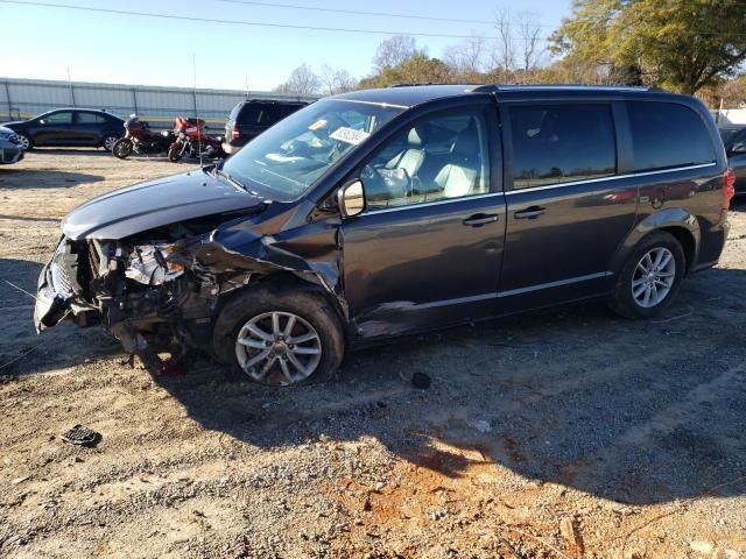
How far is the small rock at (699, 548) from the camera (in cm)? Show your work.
Edges: (689, 546), (713, 548)
Physical span ≈ 11.1 cm
Span in pixels = √((713 − 689)² + (548 − 546)²) = 24 px
Focal length ≈ 610 px
Distance = focal length × physical span / span in pixels = 610 × 11.1 / 24 = 282.1 cm
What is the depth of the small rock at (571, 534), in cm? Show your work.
Edges: (566, 516), (579, 552)
Physical span ≈ 17.8 cm
Span in pixels = √((579 − 566)² + (552 − 516)²) = 38 px
Distance = focal length × physical span / span in pixels = 610 × 17.8 / 38 = 285.7 cm
